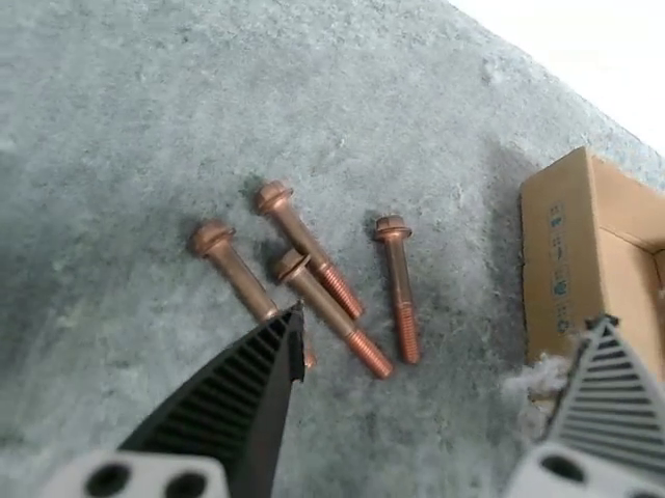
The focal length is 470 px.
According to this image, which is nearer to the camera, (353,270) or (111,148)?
(111,148)

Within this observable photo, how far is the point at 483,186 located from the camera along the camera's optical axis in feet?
1.098

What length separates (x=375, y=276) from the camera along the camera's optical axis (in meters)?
0.253

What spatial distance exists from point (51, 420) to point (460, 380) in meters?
0.188

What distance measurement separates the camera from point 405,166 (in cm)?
30.4

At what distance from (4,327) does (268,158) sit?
142 millimetres

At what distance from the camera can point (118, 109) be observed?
225 mm

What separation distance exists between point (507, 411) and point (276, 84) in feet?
0.749

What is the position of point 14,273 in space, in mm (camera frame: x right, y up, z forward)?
(-118, -9, 174)

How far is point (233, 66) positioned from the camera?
272 millimetres

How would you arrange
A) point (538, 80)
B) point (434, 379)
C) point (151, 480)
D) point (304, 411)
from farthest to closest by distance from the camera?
point (538, 80) > point (434, 379) > point (304, 411) > point (151, 480)

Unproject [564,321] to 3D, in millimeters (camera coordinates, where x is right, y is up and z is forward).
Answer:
(134, -41, 271)

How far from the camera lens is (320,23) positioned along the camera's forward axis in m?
0.328

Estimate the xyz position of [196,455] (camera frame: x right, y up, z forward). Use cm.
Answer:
(-2.3, -3.6, 8.1)

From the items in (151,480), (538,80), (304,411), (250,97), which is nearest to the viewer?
(151,480)

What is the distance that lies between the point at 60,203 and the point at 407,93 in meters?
0.240

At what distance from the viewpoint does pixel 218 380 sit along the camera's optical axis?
0.324 feet

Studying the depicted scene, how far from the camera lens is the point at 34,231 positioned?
183 mm

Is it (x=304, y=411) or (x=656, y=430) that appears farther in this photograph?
(x=304, y=411)

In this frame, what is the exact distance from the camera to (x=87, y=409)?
0.549ft

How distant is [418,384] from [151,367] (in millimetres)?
128

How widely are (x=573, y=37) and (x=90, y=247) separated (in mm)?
445

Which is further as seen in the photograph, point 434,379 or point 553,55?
point 553,55
